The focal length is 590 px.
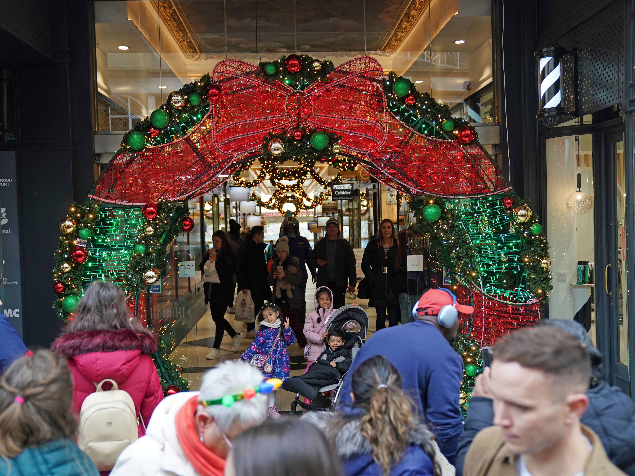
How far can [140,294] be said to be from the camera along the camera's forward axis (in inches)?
217

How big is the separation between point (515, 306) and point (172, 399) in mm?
4074

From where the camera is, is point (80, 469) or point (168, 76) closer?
point (80, 469)

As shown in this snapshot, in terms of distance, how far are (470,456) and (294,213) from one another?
1752cm

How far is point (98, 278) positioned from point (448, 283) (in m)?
3.35

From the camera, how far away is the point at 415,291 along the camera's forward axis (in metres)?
6.74

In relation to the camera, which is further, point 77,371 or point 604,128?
point 604,128

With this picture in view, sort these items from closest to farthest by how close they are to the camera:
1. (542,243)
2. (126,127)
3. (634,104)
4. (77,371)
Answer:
(77,371), (634,104), (542,243), (126,127)

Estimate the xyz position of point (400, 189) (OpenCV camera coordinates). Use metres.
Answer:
(0.80, -0.47, 5.71)

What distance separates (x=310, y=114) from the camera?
5496mm

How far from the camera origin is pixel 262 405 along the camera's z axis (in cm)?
172

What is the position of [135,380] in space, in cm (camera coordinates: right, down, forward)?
(-92, 72, 296)

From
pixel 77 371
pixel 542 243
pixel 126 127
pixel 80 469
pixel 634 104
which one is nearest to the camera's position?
pixel 80 469

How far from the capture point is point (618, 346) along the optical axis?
227 inches

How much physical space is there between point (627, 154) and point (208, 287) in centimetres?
600

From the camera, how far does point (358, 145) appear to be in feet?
18.3

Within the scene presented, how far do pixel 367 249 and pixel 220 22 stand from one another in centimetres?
336

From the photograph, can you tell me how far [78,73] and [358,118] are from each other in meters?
3.28

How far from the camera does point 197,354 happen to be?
6854 mm

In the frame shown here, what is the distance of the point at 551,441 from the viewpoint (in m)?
1.42

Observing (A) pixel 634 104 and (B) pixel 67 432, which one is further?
(A) pixel 634 104

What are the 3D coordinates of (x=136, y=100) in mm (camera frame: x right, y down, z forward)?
(-2106, -1600, 6826)

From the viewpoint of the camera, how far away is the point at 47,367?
1.66 meters
